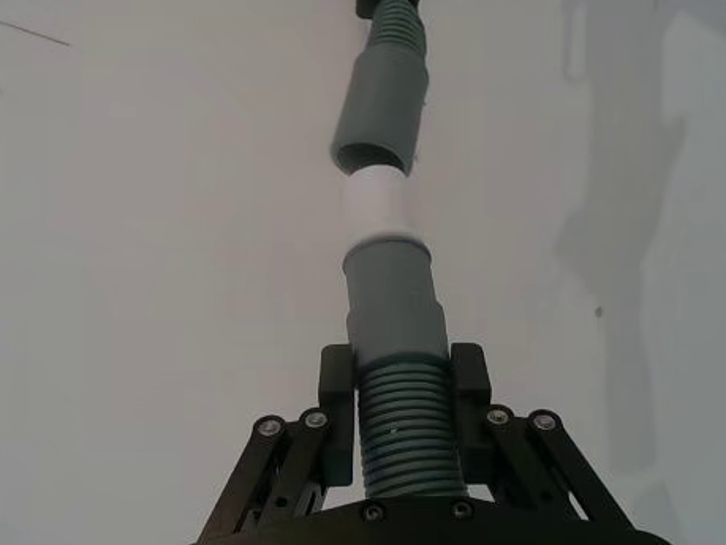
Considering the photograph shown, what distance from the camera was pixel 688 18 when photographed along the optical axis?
29.1 centimetres

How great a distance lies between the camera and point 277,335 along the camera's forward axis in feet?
0.997

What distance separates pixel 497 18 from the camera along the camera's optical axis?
0.313 metres

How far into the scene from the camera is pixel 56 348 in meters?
0.321

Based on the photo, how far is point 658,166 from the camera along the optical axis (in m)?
0.288

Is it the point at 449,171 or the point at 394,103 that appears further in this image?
the point at 449,171

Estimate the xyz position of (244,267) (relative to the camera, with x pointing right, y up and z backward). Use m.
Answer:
(-0.058, 0.002, -0.311)

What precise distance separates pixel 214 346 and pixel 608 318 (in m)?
0.191

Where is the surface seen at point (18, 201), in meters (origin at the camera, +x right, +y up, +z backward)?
(-0.182, 0.037, -0.334)

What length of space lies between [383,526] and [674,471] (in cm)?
20.8

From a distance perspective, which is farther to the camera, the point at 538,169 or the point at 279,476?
the point at 538,169

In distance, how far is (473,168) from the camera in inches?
12.16

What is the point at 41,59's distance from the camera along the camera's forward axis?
1.127ft

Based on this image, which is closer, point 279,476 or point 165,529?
point 279,476

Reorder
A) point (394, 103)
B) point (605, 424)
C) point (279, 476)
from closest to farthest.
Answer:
point (279, 476) → point (394, 103) → point (605, 424)

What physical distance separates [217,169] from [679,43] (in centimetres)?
23.1

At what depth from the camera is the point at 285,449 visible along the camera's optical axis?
0.139 m

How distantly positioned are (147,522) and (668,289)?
0.270 metres

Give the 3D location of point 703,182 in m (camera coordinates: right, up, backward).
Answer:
(0.155, 0.041, -0.279)

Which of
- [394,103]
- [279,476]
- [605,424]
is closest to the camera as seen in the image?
[279,476]

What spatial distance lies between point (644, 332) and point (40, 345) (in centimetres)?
29.8

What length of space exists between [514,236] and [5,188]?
26.7cm

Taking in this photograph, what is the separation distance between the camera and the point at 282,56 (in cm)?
32.2
